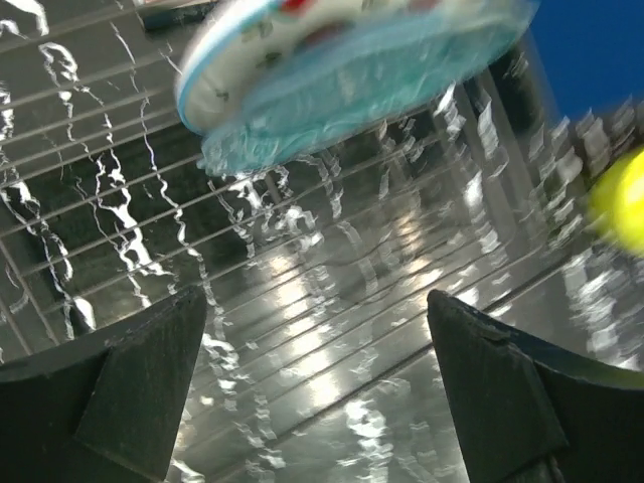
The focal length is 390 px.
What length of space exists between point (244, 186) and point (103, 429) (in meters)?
0.274

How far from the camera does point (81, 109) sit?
30.0 cm

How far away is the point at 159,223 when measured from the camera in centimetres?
31.8

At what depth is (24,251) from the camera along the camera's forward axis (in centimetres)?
29.2

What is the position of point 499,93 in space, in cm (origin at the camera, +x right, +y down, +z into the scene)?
(18.4, -15.9, 40.7)

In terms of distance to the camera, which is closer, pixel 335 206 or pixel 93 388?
pixel 93 388

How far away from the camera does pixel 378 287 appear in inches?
14.72

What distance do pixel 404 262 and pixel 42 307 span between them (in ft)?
1.002

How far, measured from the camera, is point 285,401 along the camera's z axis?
351 millimetres

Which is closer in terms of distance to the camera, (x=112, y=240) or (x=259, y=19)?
(x=259, y=19)

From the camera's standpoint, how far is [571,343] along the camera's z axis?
0.444 m

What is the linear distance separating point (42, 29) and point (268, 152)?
7.61 inches

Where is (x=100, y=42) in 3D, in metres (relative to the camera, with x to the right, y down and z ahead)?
(-0.174, -0.158, 0.302)

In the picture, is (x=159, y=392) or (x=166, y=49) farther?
(x=166, y=49)

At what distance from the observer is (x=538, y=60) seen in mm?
403

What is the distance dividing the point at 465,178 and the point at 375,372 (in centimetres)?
21.3

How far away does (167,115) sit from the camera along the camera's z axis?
0.317 m
